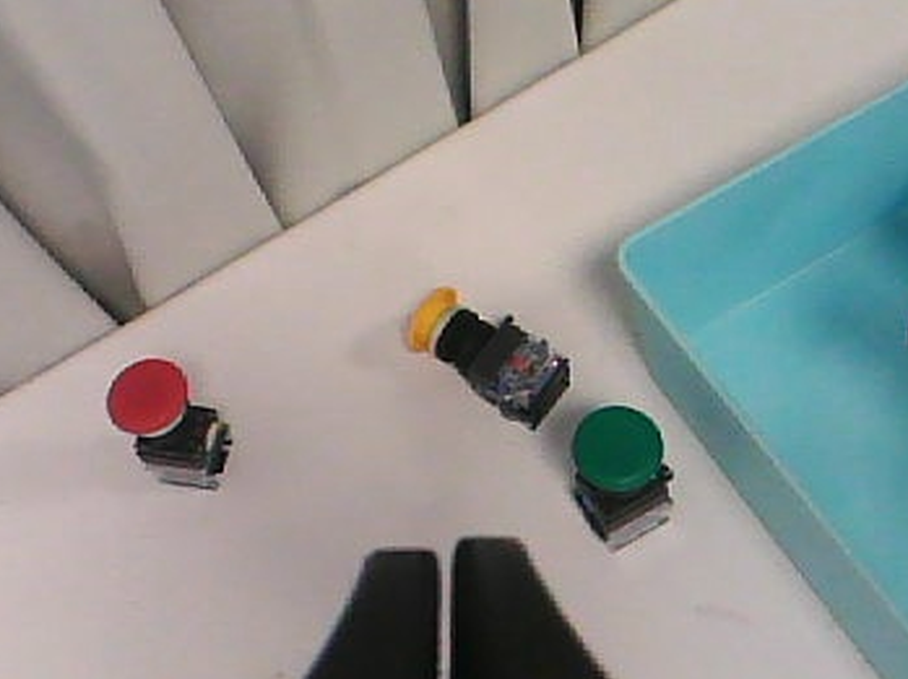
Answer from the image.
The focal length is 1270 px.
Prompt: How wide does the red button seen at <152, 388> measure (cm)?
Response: roughly 3.7 centimetres

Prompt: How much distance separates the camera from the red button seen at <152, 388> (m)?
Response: The camera is 0.581 metres from the red button seen at <152, 388>.

